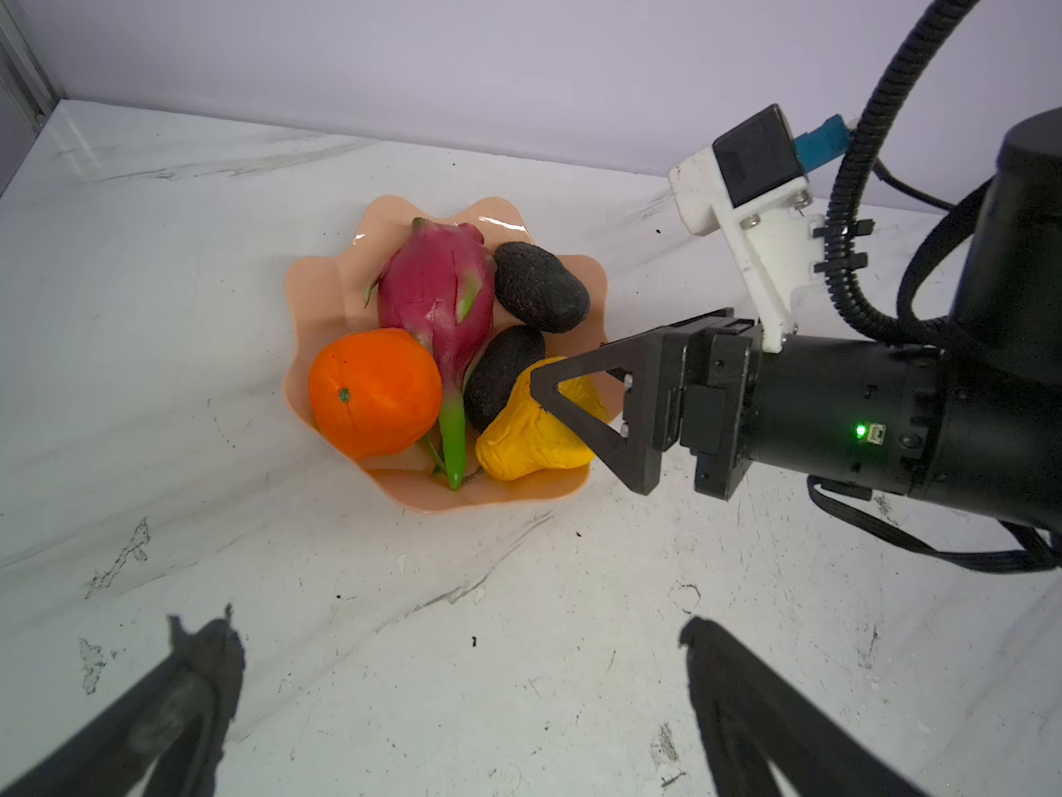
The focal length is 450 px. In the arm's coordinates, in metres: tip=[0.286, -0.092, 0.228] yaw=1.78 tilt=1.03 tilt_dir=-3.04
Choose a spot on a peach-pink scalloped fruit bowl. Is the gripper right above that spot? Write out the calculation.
Peach-pink scalloped fruit bowl: at (324, 275)
Where the gripper would land: (413, 674)
Error right in the picture ≈ -0.083 m
Error up in the picture ≈ 0.235 m
Picture right, in the arm's axes = (cos(yaw), sin(yaw)) = (cos(1.78), sin(1.78)) = (-0.208, 0.978)
Picture up, in the arm's axes = (-sin(yaw), cos(yaw)) = (-0.978, -0.208)
Move = error right * picture right + error up * picture up = -0.083 * (-0.208, 0.978) + 0.235 * (-0.978, -0.208) = (-0.213, -0.130) m
Goal = tip + move = (0.286, -0.092) + (-0.213, -0.130) = (0.073, -0.222) m
Length of the move = sqrt((-0.213)^2 + (-0.130)^2) = 0.250 m
Lined up (within 0.02 m)? 0.250 >= 0.02, so no
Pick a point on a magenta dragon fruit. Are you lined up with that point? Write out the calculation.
Magenta dragon fruit: at (437, 289)
Where the gripper would land: (413, 674)
Error right in the picture ≈ -0.002 m
Error up in the picture ≈ 0.203 m
Picture right, in the arm's axes = (cos(yaw), sin(yaw)) = (cos(1.78), sin(1.78)) = (-0.208, 0.978)
Picture up, in the arm's axes = (-sin(yaw), cos(yaw)) = (-0.978, -0.208)
Move = error right * picture right + error up * picture up = -0.002 * (-0.208, 0.978) + 0.203 * (-0.978, -0.208) = (-0.198, -0.044) m
Goal = tip + move = (0.286, -0.092) + (-0.198, -0.044) = (0.088, -0.136) m
Length of the move = sqrt((-0.198)^2 + (-0.044)^2) = 0.203 m
Lined up (within 0.02 m)? 0.203 >= 0.02, so no
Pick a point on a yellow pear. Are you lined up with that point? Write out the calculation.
Yellow pear: at (537, 435)
Where the gripper would land: (413, 674)
Error right in the picture ≈ 0.054 m
Error up in the picture ≈ 0.101 m
Picture right, in the arm's axes = (cos(yaw), sin(yaw)) = (cos(1.78), sin(1.78)) = (-0.208, 0.978)
Picture up, in the arm's axes = (-sin(yaw), cos(yaw)) = (-0.978, -0.208)
Move = error right * picture right + error up * picture up = 0.054 * (-0.208, 0.978) + 0.101 * (-0.978, -0.208) = (-0.110, 0.032) m
Goal = tip + move = (0.286, -0.092) + (-0.110, 0.032) = (0.176, -0.060) m
Length of the move = sqrt((-0.110)^2 + 0.032^2) = 0.115 m
Lined up (within 0.02 m)? 0.115 >= 0.02, so no
